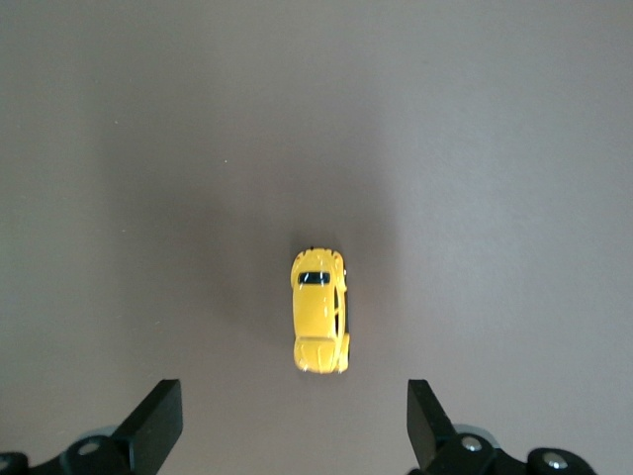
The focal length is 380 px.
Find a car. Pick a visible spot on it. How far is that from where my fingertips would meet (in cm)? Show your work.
Where the fingertips would meet: pixel (295, 386), depth ≈ 16.4 cm
Car: pixel (320, 323), depth ≈ 30.2 cm
Forward = object depth - fingertip depth = 30.2 - 16.4 = 13.8 cm
Right of the fingertips ≈ 1.1 cm
Down from the fingertips ≈ 0.2 cm
Straight-line distance = √(forward² + right² + down²) = √(13.8² + 1.1² + 0.2²) = 13.8 cm
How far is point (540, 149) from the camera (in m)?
0.290
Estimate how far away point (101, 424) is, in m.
0.394
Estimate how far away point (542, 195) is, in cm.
29.2
